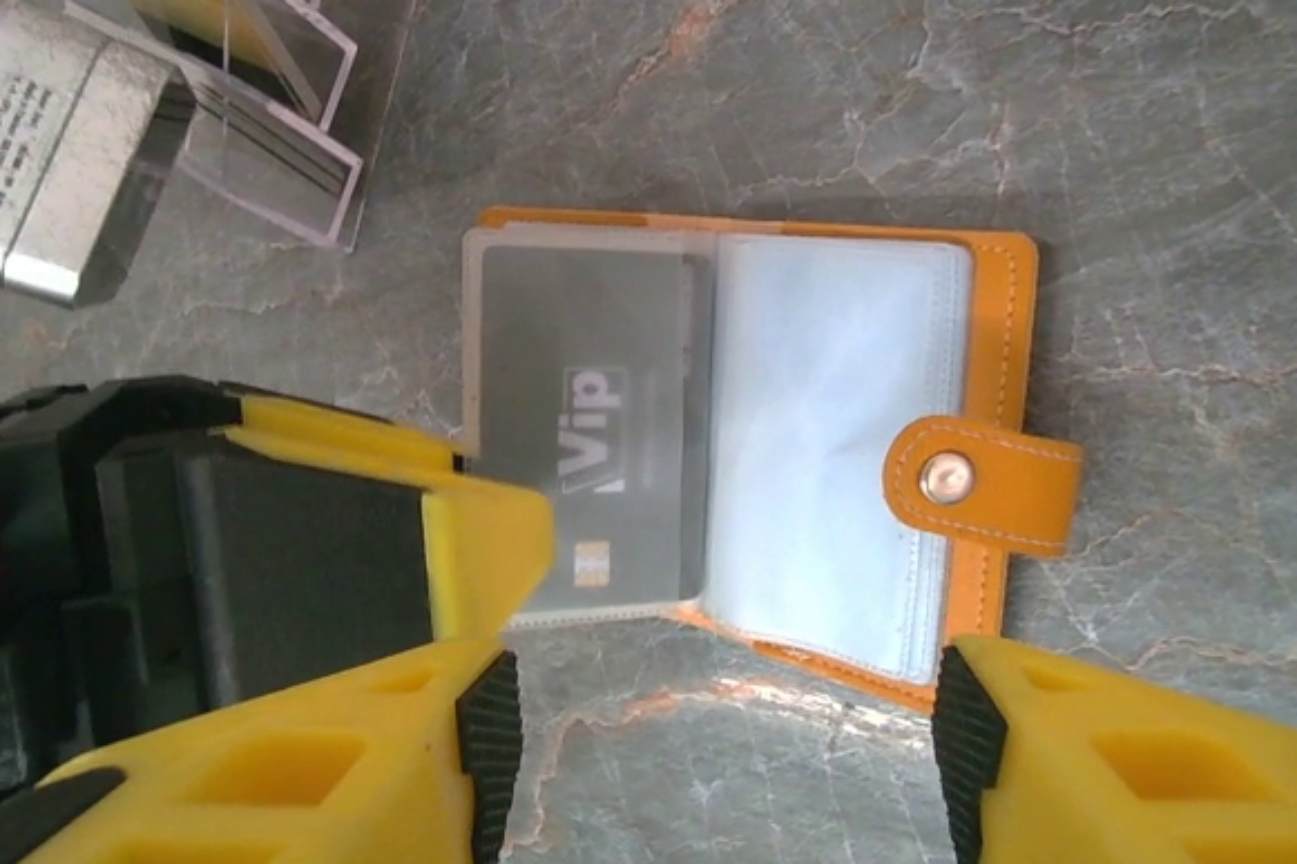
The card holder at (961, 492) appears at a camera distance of 0.16 m.
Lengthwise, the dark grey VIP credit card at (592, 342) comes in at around 0.08 m.
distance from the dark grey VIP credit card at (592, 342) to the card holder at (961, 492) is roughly 0.09 m
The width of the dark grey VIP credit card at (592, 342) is 0.05 m.
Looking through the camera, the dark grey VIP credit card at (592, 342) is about 0.20 m away.
